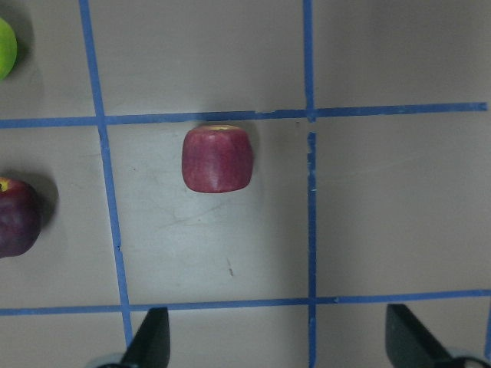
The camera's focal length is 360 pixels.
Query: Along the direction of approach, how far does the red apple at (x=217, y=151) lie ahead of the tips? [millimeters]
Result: 197 millimetres
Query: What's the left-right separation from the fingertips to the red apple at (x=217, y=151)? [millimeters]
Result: left by 43 millimetres
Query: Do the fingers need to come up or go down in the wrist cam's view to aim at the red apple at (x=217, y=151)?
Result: up
